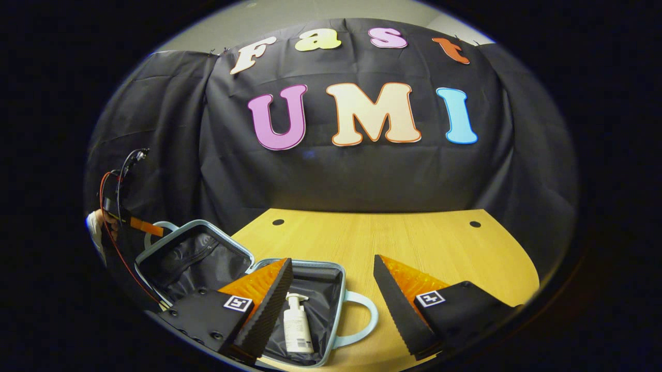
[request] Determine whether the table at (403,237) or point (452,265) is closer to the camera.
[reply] Point (452,265)
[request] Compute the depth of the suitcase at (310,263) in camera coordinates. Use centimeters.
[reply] Approx. 37.3 cm
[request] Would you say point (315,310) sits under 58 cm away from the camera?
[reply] Yes
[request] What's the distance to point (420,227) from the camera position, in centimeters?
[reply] Approx. 57.4 cm
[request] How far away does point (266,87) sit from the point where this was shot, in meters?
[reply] Approx. 0.606 m
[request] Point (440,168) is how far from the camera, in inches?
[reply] Approx. 23.7 in
